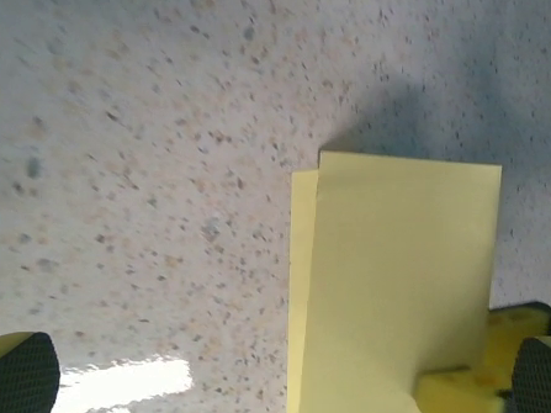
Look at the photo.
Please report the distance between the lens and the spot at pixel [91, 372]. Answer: 15.4 centimetres
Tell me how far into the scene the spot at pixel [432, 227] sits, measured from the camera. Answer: 20.3 centimetres
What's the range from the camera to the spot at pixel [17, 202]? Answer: 13.1 centimetres
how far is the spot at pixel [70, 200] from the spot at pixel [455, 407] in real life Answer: 15.5 centimetres
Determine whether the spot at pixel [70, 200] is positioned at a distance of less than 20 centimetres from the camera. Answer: yes
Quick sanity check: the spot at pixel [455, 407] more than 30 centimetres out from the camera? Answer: no
